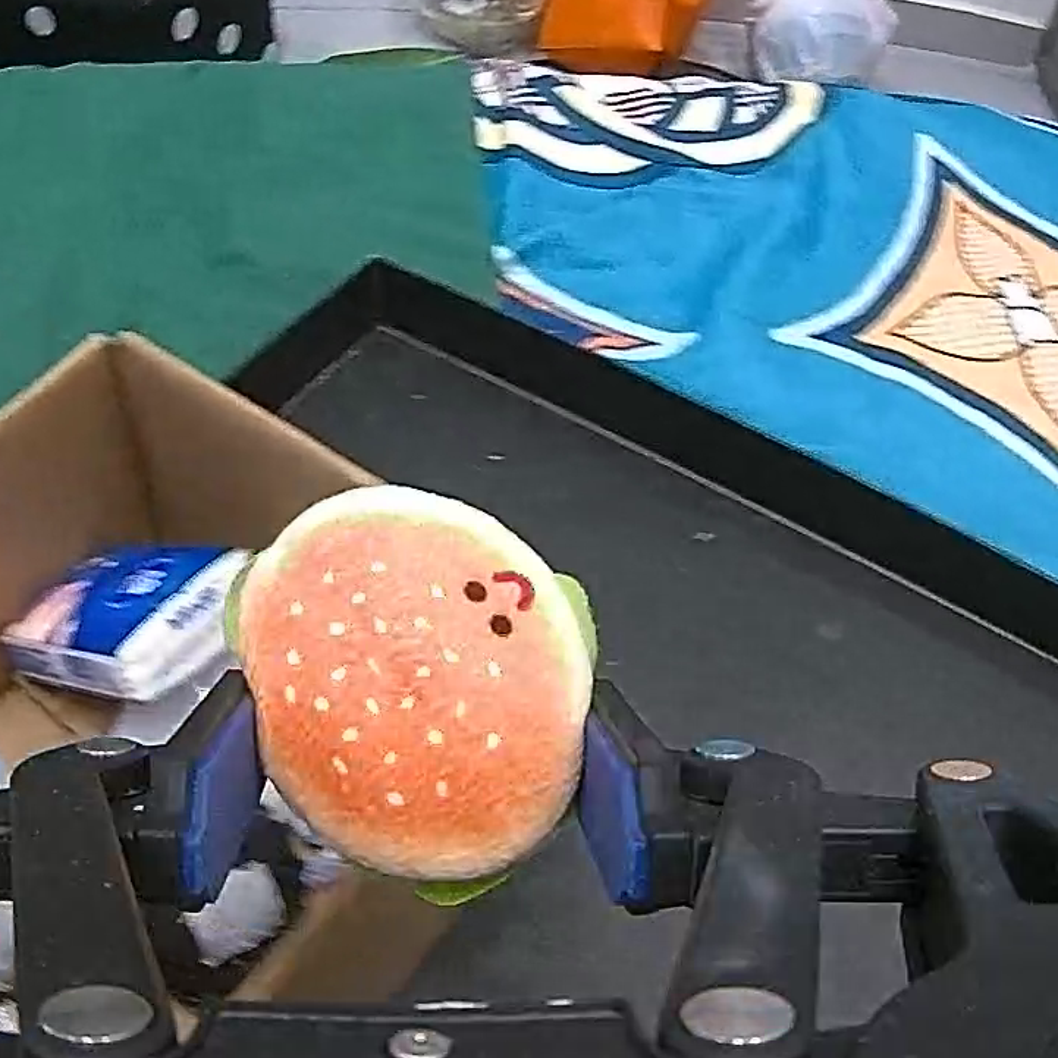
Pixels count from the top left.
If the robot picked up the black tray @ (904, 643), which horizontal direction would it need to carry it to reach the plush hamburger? left
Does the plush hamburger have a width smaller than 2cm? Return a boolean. false
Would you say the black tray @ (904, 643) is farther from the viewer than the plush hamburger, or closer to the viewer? farther
